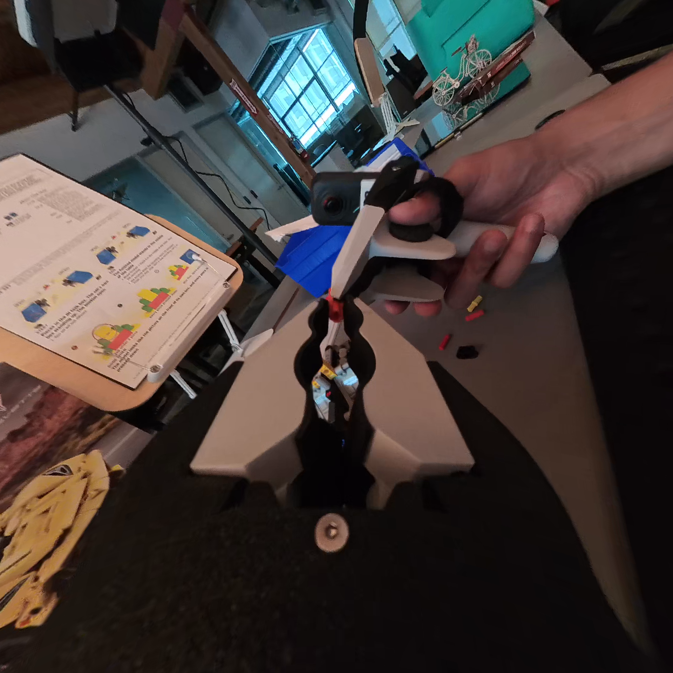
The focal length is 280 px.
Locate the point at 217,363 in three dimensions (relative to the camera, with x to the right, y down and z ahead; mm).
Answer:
(-1226, 275, 2899)

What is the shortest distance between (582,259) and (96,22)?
1.00 metres

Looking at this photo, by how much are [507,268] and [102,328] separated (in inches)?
20.89

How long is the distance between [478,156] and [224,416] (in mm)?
219

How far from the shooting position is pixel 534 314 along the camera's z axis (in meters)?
0.21

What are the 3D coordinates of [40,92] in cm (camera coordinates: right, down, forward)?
(-328.6, -271.1, 313.1)

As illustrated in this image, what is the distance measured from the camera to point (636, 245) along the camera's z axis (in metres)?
0.17

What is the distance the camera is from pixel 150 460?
0.07 meters

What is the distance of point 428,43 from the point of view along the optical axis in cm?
93.7

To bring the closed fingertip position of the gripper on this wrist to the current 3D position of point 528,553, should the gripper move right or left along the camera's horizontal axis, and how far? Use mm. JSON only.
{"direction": "right", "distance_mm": 34}

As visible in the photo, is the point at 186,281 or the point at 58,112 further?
the point at 58,112

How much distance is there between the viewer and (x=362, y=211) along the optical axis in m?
0.16

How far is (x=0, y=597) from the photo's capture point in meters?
0.27

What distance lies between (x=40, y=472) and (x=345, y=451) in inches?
13.75

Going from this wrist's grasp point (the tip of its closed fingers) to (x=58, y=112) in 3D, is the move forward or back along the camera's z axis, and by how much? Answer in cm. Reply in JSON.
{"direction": "forward", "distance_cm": 307.9}

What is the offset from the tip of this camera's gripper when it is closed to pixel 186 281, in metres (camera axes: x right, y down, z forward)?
(-0.273, -0.085, 0.362)

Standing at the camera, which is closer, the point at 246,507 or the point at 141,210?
the point at 246,507

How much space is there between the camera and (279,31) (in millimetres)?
4425

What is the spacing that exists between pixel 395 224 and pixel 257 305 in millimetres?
4159

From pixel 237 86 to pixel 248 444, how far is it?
4989 millimetres

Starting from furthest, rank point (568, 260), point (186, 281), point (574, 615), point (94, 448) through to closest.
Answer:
point (186, 281), point (94, 448), point (568, 260), point (574, 615)

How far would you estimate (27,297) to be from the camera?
0.41m

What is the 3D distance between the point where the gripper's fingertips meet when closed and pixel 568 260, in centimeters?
18.7

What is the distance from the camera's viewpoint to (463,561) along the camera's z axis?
0.05m

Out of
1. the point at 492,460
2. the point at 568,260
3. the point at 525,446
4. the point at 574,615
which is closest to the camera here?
the point at 574,615

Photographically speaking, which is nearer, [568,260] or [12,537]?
[568,260]
